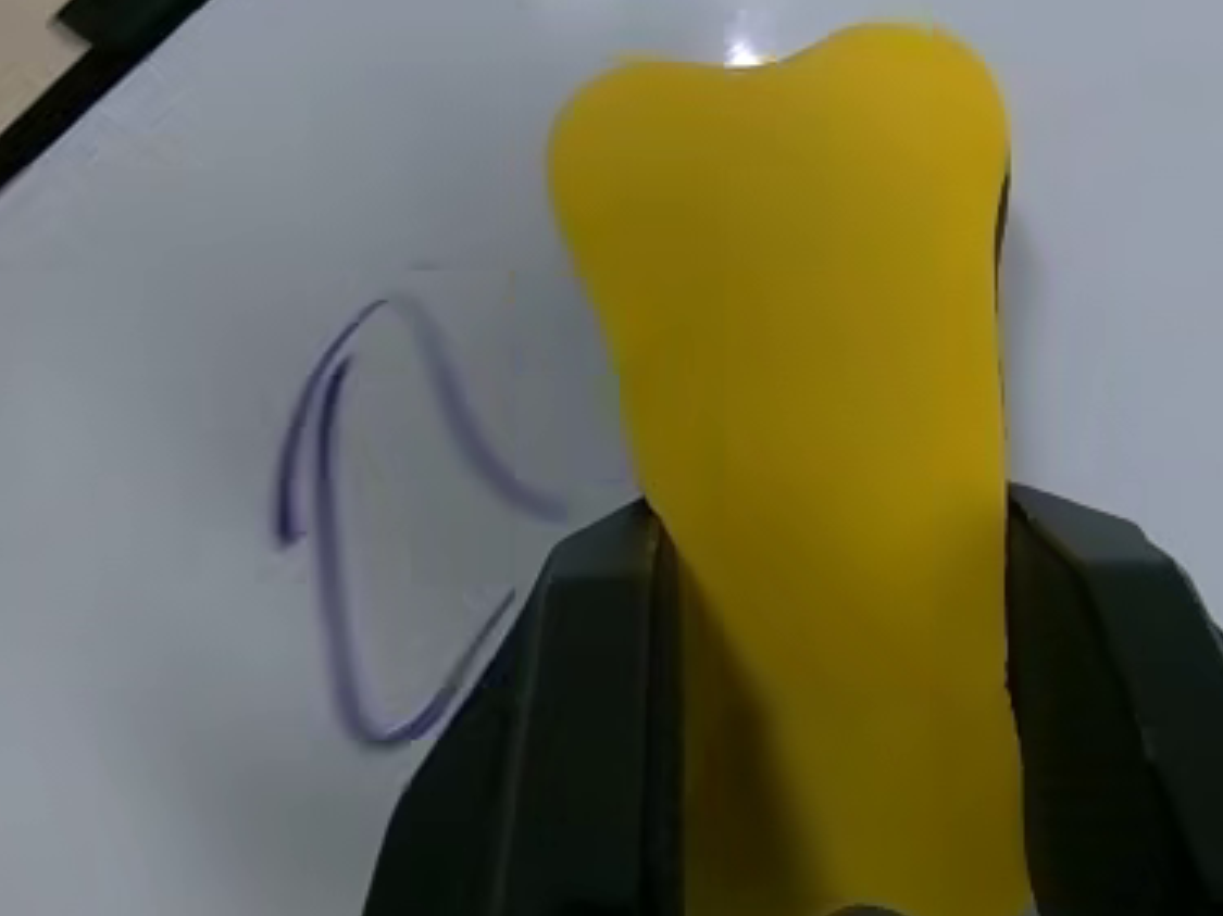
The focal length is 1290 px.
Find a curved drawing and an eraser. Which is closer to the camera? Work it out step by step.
Curved drawing: at (331, 572), depth: about 12.6 cm
Eraser: at (807, 396), depth: about 9.1 cm
Comparison: 9.1 < 12.6
Closer: eraser
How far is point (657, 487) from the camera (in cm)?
9.4
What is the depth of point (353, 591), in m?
0.126
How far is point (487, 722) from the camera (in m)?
0.074
